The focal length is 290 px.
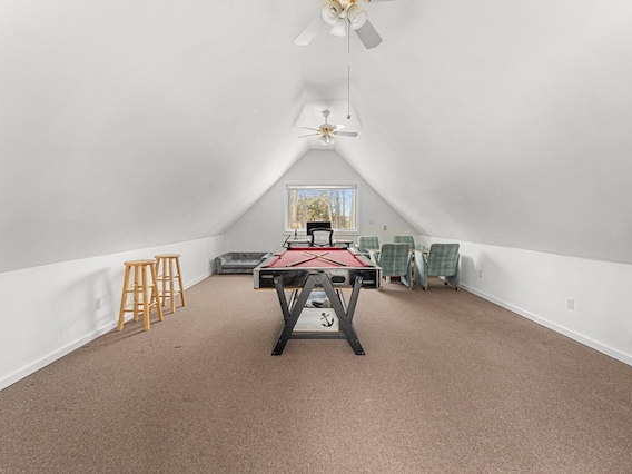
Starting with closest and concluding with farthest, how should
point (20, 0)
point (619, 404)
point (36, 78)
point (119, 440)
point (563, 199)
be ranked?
1. point (20, 0)
2. point (36, 78)
3. point (119, 440)
4. point (619, 404)
5. point (563, 199)

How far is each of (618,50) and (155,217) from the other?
156 inches

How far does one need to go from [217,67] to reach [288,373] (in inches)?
99.0

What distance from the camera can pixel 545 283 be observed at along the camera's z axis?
132 inches

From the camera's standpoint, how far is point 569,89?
1.72 metres

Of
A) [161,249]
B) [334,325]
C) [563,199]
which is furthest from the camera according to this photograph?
[161,249]

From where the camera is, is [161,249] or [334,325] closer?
[334,325]

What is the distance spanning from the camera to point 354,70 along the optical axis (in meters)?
3.27

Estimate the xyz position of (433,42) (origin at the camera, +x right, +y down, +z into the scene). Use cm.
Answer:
(90, -149, 221)

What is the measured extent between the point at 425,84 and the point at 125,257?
12.4 ft

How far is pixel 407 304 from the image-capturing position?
4211 millimetres

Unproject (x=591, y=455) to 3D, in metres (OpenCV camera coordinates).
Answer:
(1.42, 1.13, 1.49)

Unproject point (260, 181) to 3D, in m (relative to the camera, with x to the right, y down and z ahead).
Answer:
(-1.11, -1.11, 5.83)

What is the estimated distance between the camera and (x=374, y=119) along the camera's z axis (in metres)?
3.91

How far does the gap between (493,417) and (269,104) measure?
3.60 meters

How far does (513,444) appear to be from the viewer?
1.56 metres

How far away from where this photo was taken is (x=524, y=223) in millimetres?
3193

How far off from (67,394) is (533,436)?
298cm

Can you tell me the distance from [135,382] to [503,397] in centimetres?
265

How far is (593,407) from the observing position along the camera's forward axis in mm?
1880

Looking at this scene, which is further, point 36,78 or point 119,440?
point 119,440

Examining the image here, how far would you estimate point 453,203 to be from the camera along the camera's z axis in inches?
159

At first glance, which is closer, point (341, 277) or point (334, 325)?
point (341, 277)
